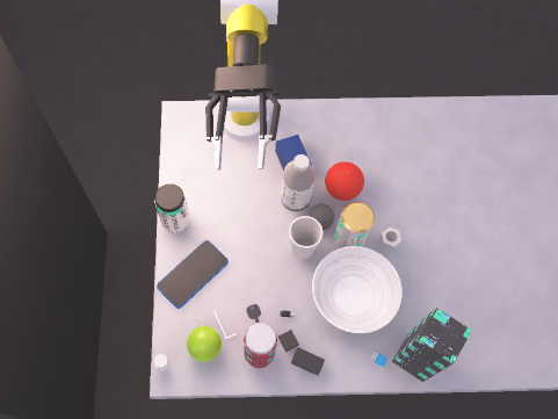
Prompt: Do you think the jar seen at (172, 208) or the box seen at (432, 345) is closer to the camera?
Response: the box

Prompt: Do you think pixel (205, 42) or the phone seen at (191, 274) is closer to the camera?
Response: the phone seen at (191, 274)

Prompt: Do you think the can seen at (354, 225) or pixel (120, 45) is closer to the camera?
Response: the can seen at (354, 225)

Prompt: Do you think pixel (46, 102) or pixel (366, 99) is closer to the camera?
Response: pixel (366, 99)

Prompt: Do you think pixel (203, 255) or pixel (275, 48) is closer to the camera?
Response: pixel (203, 255)

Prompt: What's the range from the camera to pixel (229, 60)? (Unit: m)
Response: 1.25 metres

